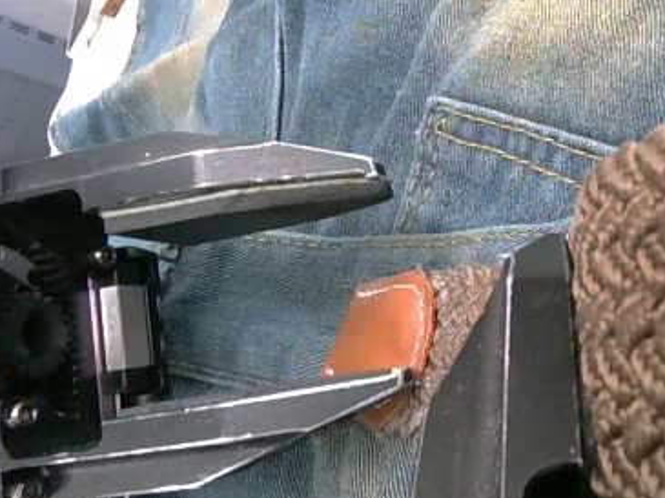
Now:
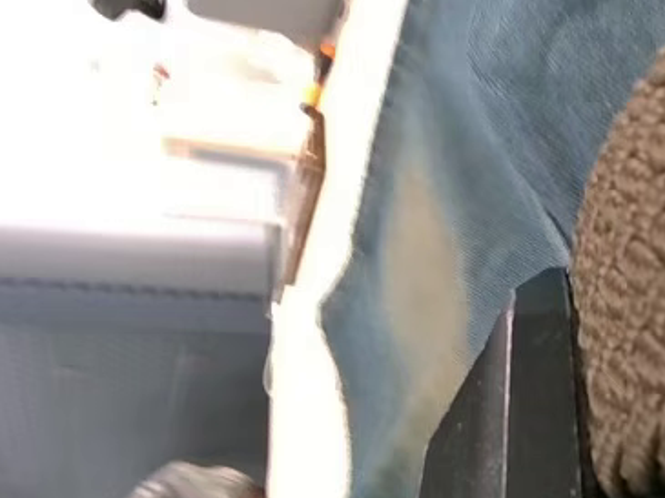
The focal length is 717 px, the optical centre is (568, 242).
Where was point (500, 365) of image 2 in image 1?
on the gripper
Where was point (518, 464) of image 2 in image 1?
on the gripper
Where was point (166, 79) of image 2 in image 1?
out of view
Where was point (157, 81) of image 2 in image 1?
out of view
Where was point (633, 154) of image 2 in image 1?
moved
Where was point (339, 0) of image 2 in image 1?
out of view
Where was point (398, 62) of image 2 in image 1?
out of view
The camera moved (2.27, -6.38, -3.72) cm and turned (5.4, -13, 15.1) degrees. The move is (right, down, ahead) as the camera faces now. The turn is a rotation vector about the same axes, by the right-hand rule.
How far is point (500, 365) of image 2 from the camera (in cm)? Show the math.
In image 1: it moves with the camera, so can't triangulate
Estimated depth ≈ 6.9 cm
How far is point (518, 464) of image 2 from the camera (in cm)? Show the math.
In image 1: it moves with the camera, so can't triangulate
Estimated depth ≈ 5.9 cm
